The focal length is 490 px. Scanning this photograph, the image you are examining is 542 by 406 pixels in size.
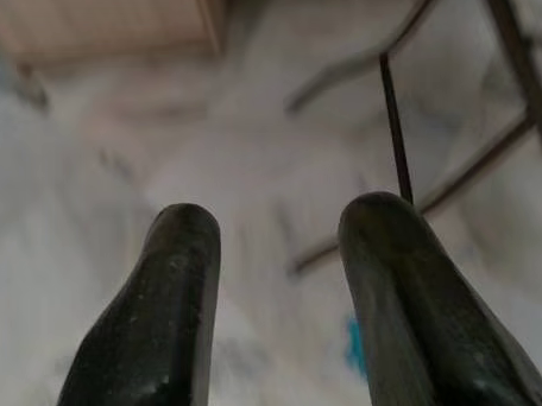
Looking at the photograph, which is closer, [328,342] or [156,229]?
[156,229]

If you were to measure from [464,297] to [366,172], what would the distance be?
89.3cm

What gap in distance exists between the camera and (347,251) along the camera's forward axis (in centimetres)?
10.4

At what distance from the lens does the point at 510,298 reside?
79.9cm

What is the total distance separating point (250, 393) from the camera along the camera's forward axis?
0.76 meters

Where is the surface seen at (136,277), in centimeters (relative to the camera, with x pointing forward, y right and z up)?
(7.4, -2.1, -1.2)

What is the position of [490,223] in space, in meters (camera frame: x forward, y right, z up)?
(0.863, 0.379, -0.037)

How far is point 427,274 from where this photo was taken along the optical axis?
7.1 cm

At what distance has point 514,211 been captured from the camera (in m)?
0.87

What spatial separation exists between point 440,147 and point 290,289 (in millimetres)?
397

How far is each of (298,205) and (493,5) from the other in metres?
0.51

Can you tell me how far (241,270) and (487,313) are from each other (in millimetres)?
821

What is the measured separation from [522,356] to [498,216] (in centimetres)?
88.0

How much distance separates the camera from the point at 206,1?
3.742 feet

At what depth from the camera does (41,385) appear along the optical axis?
2.662 ft

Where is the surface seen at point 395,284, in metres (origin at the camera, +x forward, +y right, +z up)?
(0.074, 0.018, -0.012)

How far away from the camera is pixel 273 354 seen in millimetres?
788

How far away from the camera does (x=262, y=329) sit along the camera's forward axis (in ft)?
2.67

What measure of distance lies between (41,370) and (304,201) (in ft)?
1.84
